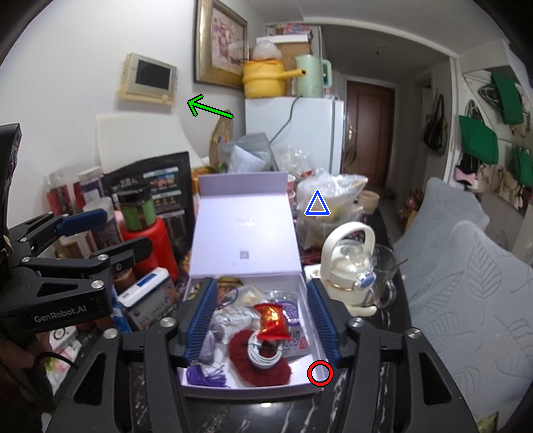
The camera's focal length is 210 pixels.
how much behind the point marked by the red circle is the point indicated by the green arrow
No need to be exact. 43 centimetres.
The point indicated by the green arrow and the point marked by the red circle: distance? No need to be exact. 91 centimetres.
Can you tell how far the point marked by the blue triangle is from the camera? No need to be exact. 47 centimetres.
